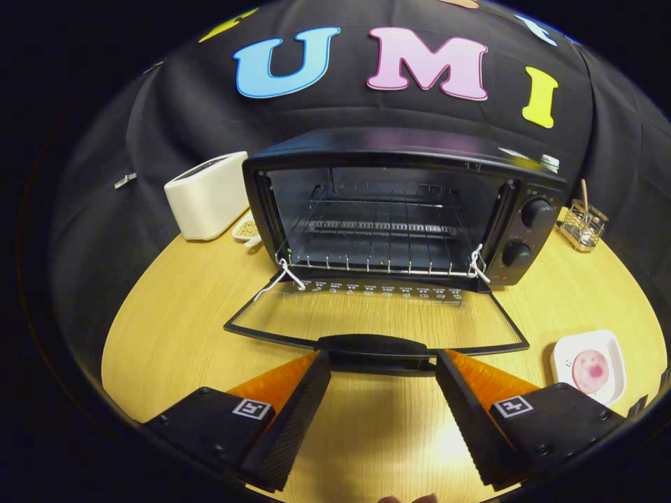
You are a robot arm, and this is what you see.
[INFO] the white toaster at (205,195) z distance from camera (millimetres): 378
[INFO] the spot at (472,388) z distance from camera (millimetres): 75
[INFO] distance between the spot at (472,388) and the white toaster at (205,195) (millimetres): 480
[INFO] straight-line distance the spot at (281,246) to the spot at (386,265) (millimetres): 133
